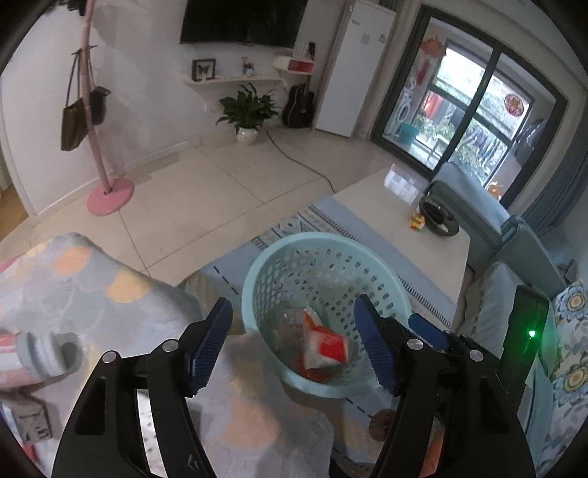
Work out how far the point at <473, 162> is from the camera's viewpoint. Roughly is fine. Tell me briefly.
Somewhere near 257 cm.
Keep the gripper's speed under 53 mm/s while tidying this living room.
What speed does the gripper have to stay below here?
It has to stay below 53 mm/s.
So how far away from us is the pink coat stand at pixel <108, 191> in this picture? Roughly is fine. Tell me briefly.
Depth: 110 cm.
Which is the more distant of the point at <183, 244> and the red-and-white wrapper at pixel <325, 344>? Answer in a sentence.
The point at <183, 244>, it's more distant.
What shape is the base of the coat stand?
The base of the coat stand is round.
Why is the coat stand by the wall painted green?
It's pink, not green.
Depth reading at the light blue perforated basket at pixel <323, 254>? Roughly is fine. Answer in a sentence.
That's 41 cm.
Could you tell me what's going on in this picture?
A gripper with two black fingers is held over a pale green container with a red and white item inside, in a bright living room with a tiled floor, a potted plant and sliding glass doors.
